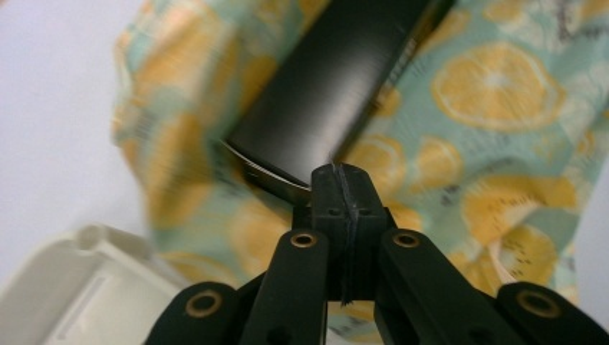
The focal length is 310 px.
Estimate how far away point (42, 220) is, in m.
0.197
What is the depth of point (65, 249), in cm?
15.4
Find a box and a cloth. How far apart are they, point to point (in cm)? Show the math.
Box: pixel (323, 94), depth ≈ 14.4 cm
Cloth: pixel (496, 94), depth ≈ 13.5 cm
Offset in the image plane ≈ 7.5 cm
Depth offset = 14.4 − 13.5 = 0.9 cm
Straight-line distance = √(offset in the image plane² + depth offset²) = √(7.5² + 0.9²) = 7.6 cm
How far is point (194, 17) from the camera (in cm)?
12.6
